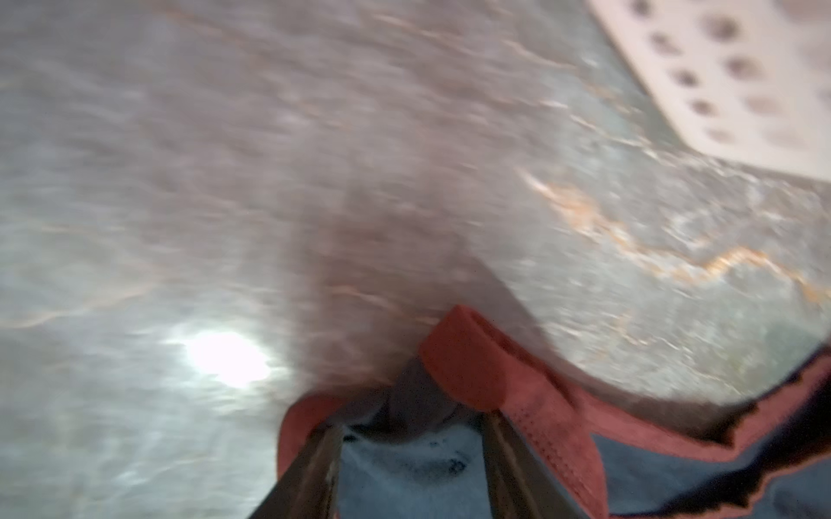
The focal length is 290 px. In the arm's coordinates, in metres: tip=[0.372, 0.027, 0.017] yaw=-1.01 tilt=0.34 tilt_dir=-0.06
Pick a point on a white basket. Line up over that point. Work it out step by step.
White basket: pixel (731, 62)
Where the gripper would land: (405, 406)
Offset right in the image ~ 0.066 m
Offset up in the image ~ 0.094 m
Image right, in the arm's axes = (cos(yaw), sin(yaw)) = (cos(-1.01), sin(-1.01)) = (0.532, -0.847)
Image up, in the arm's axes = (-sin(yaw), cos(yaw)) = (0.847, 0.532)
Move = offset right * image right + offset up * image up = 0.066 * (0.532, -0.847) + 0.094 * (0.847, 0.532) = (0.115, -0.006) m
New position = tip + move = (0.372, 0.027) + (0.115, -0.006) = (0.487, 0.021) m
Length of the move = sqrt(0.115**2 + (-0.006)**2) = 0.115 m
Lined up to begin with (within 0.02 m)? 0.115 >= 0.02, so no
